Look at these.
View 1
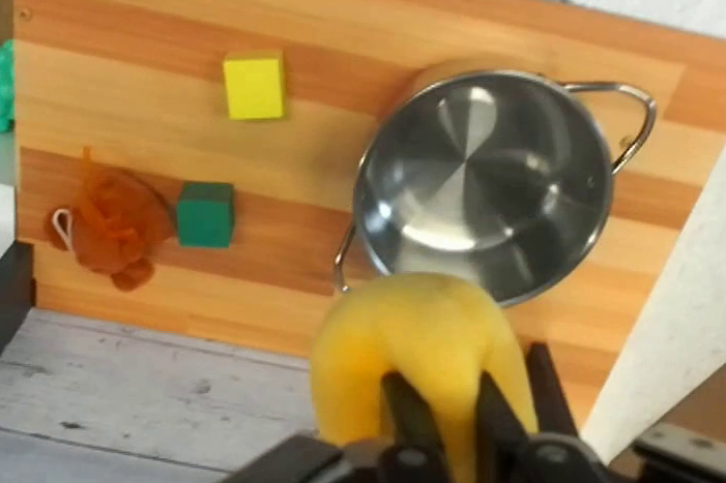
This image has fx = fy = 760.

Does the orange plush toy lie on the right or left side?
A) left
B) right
A) left
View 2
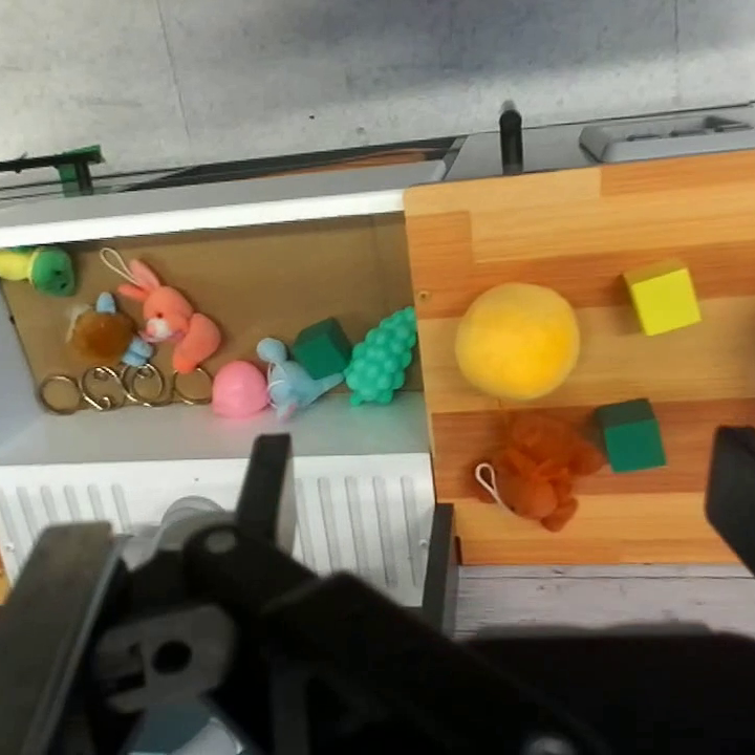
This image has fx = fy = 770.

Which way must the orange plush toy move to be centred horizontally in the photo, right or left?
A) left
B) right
A) left
